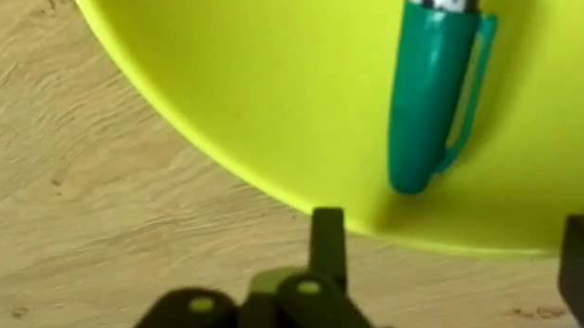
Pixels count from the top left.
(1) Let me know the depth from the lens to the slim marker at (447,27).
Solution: 168 millimeters
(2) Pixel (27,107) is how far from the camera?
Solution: 330 millimeters
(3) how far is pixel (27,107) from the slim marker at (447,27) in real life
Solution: 229 millimeters
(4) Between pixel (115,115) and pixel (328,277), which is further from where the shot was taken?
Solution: pixel (115,115)
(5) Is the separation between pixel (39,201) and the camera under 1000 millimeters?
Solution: yes
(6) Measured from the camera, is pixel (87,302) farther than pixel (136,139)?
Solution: yes
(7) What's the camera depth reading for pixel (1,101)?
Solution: 333 millimeters
